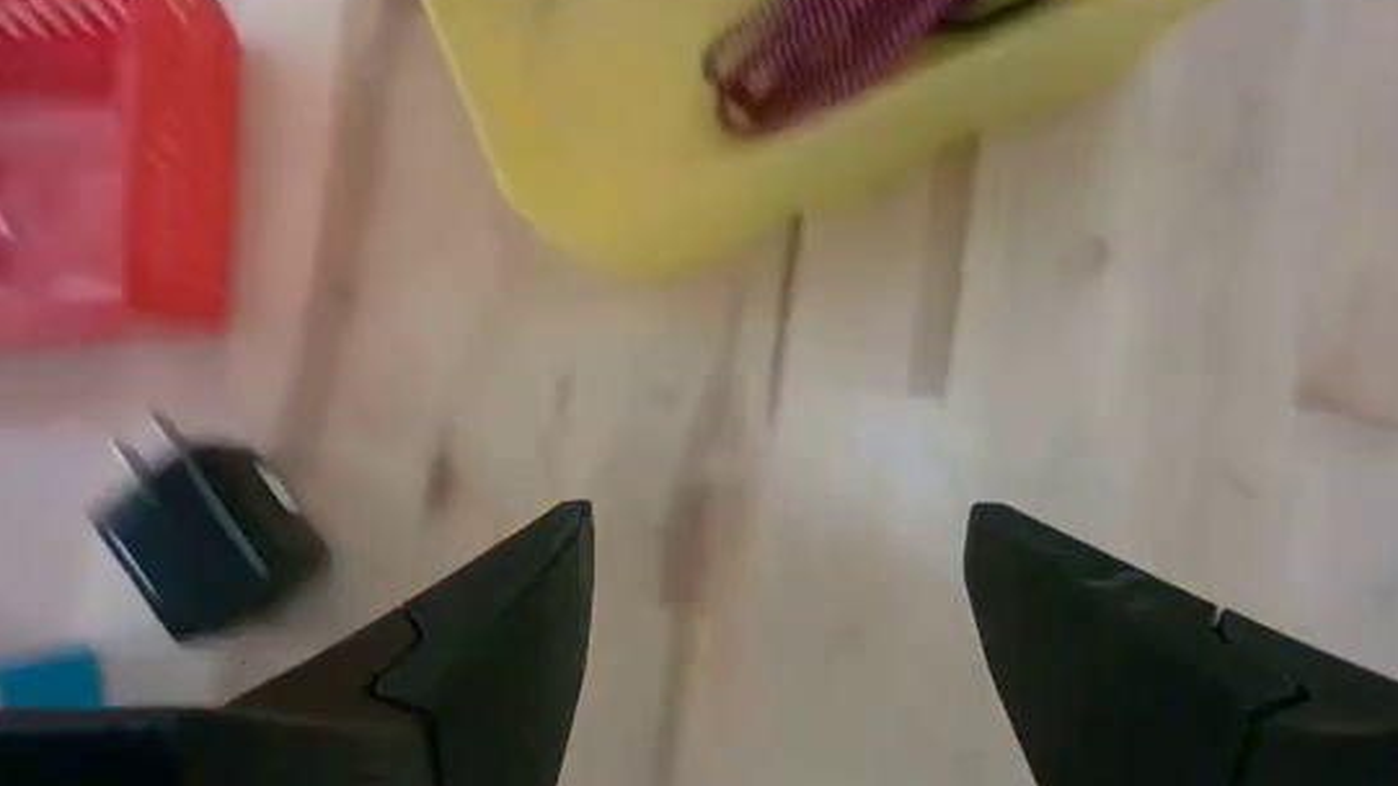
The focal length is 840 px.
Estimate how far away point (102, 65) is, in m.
0.246
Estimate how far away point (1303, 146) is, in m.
0.229
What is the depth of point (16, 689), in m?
0.198
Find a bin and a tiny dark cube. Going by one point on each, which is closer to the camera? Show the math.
Bin: pixel (652, 156), depth ≈ 23.8 cm
Tiny dark cube: pixel (213, 541), depth ≈ 19.7 cm
Depths: 19.7 < 23.8
Closer to the camera: tiny dark cube
